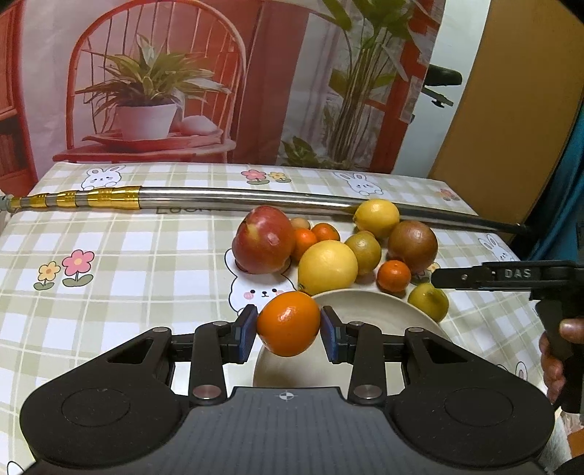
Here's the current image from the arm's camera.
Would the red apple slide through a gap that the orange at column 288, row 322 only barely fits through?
no
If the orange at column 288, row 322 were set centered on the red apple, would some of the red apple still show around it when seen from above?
yes
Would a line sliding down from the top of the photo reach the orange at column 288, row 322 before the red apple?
no
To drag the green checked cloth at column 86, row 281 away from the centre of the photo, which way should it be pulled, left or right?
left
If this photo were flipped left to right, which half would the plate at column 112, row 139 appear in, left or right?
right
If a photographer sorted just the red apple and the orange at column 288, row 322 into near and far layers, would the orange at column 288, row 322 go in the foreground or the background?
the foreground
